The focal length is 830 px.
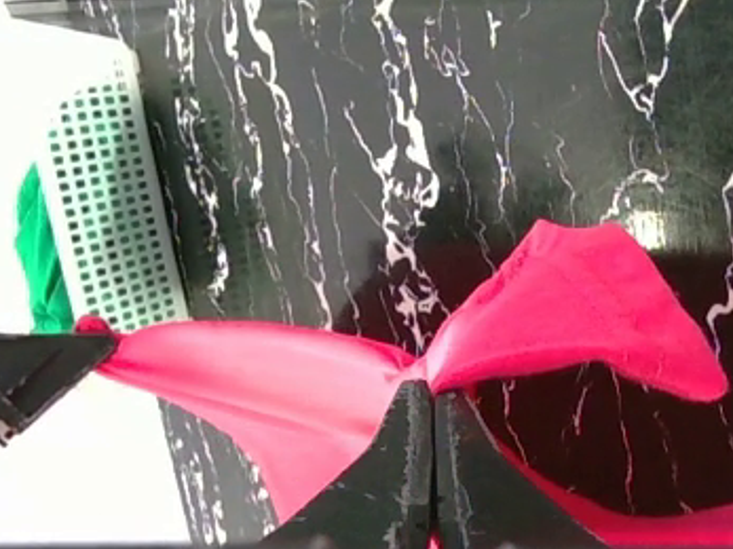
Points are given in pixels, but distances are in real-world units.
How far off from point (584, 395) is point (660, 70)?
15.6cm

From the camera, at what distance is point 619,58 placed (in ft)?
1.064

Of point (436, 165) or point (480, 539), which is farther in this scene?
point (436, 165)

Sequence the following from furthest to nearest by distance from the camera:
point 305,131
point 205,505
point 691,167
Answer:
point 205,505
point 305,131
point 691,167

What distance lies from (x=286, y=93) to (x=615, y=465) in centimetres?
31.3

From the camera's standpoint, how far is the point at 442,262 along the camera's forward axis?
0.451 m

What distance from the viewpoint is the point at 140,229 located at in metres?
0.733

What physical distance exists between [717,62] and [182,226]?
0.536m

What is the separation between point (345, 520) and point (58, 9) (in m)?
0.885

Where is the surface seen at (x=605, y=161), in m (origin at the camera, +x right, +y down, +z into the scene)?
(0.101, -0.048, 0.342)

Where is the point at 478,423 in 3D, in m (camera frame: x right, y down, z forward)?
(0.017, 0.022, 0.122)

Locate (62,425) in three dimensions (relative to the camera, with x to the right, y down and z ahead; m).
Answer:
(-0.331, 0.165, 0.932)

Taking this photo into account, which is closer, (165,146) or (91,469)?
(165,146)

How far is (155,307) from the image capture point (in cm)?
74.2

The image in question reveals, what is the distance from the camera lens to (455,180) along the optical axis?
42.6 cm

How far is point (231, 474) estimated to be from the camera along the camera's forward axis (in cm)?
79.9

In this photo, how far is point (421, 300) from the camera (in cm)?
47.5

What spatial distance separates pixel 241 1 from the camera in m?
0.561

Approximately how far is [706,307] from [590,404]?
3.41 inches

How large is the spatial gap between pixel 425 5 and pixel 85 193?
391 millimetres

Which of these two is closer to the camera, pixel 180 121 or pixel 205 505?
pixel 180 121

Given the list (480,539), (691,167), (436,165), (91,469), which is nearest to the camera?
(480,539)

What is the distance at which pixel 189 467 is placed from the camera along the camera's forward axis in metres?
0.898
